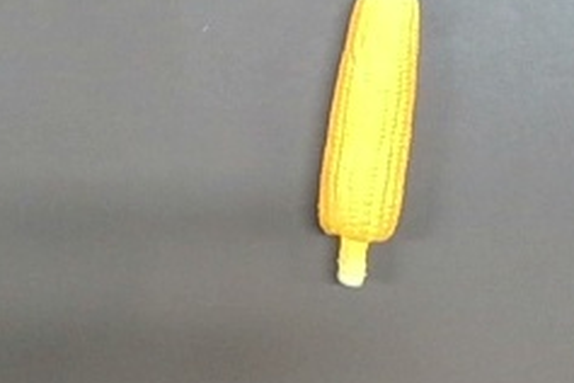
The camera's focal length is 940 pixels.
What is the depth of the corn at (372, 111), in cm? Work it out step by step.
Physical span ≈ 5.0 cm
Endpoints: (330, 105), (414, 117)
Apparent span = √((414 - 330)² + (117 - 105)²) = 85 px
Distance from the camera = focal length · physical span / apparent span = 940 · 5.0 / 85 = 55.3 cm
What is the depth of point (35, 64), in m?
0.591
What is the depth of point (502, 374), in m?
0.608
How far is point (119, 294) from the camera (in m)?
0.610
